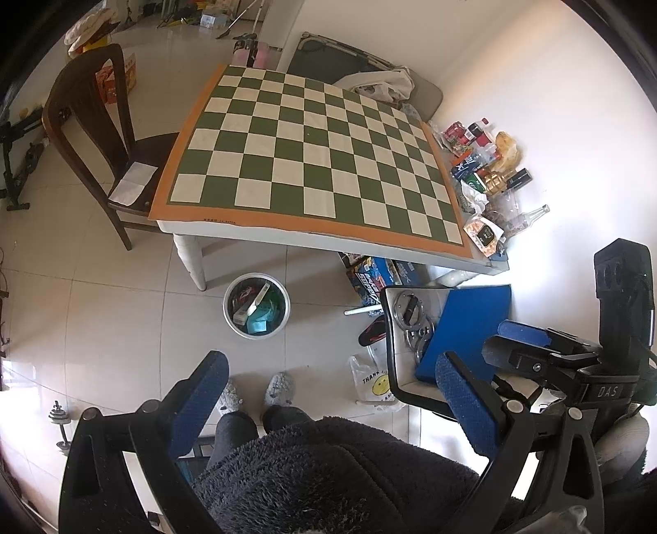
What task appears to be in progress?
Possibly tidying or clearing a table
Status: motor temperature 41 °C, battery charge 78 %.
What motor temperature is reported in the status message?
41 °C
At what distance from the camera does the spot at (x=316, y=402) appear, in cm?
Somewhere near 108.8 centimeters.
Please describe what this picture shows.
The picture shows a cluttered room with a tiled floor, seen from above, with a table bearing a checkered surface, a wooden chair, a small bin and a person standing near a gripper.
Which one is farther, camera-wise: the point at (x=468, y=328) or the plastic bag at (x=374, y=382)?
The plastic bag, by depth.
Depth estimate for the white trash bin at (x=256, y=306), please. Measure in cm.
It's 86.6 centimeters away.
